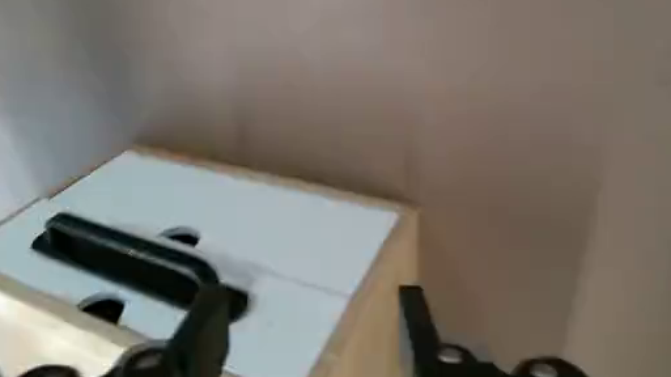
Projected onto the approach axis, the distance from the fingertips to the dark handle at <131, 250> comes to 199 mm.
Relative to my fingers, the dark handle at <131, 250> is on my left.
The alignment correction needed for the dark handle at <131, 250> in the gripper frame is 143 mm left and 58 mm down.
